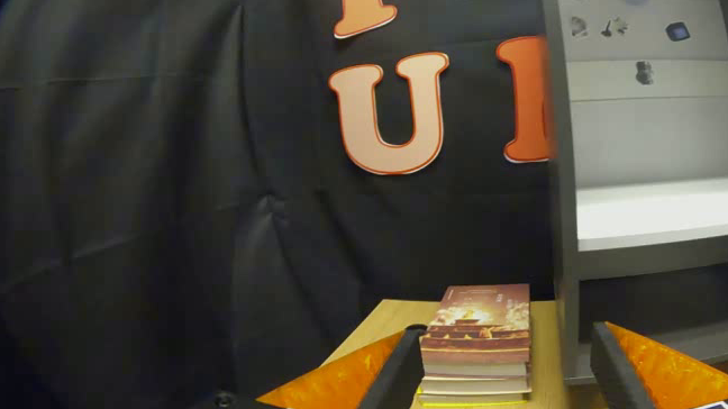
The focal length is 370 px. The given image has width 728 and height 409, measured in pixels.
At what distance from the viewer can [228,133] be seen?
978 mm

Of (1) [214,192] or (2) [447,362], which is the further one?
(1) [214,192]

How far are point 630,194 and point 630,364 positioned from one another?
1.474 feet

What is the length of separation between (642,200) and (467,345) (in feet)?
1.182

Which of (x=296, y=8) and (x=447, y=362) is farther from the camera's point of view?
(x=296, y=8)

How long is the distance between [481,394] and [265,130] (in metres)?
0.905

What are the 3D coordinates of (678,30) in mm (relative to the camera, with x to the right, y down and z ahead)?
(528, -358, 380)

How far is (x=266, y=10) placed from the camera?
3.227 ft

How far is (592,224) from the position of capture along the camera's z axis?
1.074 ft

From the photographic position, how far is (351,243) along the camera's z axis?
1017 mm

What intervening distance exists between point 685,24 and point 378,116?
2.445 feet

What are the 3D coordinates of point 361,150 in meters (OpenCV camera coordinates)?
(-0.011, -0.158, 0.929)

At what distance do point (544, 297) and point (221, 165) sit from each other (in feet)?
3.101

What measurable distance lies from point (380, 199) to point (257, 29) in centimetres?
72.4

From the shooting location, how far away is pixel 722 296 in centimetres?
31.5

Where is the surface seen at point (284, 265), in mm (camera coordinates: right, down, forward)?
(-245, 203, 1047)

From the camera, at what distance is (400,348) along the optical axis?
0.459 feet

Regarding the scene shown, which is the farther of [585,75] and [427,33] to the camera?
[427,33]

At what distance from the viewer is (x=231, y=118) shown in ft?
3.234

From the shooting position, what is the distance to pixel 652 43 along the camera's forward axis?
0.415m

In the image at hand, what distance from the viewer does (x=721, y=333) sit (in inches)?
10.02

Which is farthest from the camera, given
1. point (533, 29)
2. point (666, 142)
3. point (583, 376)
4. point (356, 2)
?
point (356, 2)

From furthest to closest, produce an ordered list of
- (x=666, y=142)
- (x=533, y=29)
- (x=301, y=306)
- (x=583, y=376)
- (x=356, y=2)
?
(x=301, y=306)
(x=356, y=2)
(x=533, y=29)
(x=666, y=142)
(x=583, y=376)
